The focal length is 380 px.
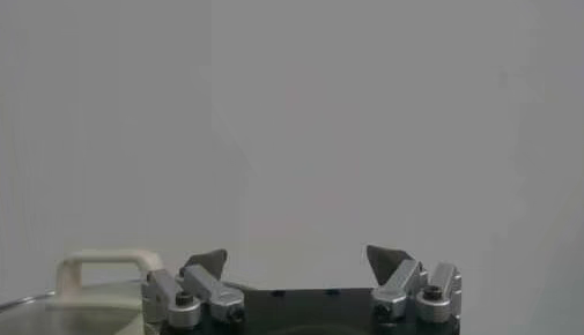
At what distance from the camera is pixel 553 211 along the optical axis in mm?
539

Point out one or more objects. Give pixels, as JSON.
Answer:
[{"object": "lid handle", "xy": [109, 257]}]

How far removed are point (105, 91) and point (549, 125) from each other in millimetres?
592

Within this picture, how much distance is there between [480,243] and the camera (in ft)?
1.801

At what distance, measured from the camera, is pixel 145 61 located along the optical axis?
1.548 ft

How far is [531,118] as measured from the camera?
524mm

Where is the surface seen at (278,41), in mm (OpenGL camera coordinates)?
(-17, 158, -478)

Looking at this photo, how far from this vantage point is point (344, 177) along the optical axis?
1.713 ft

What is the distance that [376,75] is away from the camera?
498 mm

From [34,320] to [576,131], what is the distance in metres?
0.693

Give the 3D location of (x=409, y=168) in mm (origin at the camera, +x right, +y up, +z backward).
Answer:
(163, -1, -529)

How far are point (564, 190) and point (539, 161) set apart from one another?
5.6cm

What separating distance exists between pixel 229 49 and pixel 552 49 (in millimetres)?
424

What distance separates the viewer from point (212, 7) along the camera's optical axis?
471 millimetres

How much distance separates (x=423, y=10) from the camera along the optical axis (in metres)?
0.485
